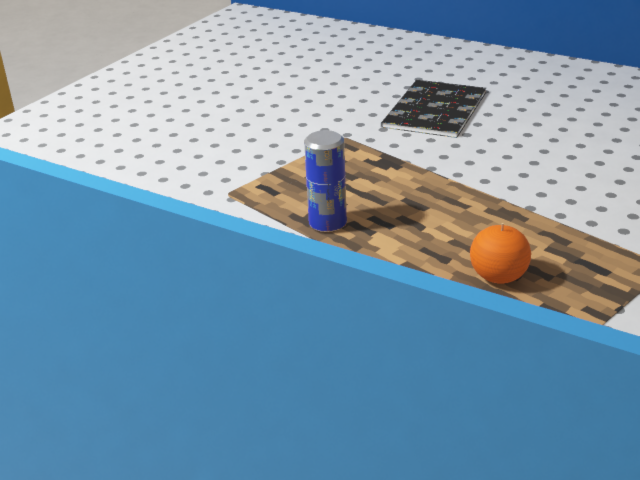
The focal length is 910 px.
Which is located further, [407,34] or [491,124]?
[407,34]

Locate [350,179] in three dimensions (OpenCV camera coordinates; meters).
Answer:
(0.046, -0.092, 1.385)

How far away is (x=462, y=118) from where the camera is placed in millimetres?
1530

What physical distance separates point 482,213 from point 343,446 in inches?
21.46

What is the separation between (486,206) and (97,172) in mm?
608

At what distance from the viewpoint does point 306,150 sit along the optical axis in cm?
120.3

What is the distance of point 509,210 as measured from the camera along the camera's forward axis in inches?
50.70

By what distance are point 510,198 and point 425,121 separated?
0.268 metres

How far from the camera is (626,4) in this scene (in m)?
1.659

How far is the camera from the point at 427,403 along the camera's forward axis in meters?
0.747

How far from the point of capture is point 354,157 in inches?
56.88

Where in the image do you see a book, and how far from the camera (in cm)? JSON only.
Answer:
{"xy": [434, 108], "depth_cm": 156.9}

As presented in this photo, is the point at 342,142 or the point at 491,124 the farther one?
the point at 491,124

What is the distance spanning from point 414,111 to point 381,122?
0.070 m

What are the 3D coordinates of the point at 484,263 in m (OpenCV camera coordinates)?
(0.199, 0.028, 1.109)

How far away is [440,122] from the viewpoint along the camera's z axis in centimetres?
152.1

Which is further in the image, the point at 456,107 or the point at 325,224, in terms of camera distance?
the point at 456,107

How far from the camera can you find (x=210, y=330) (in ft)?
2.806
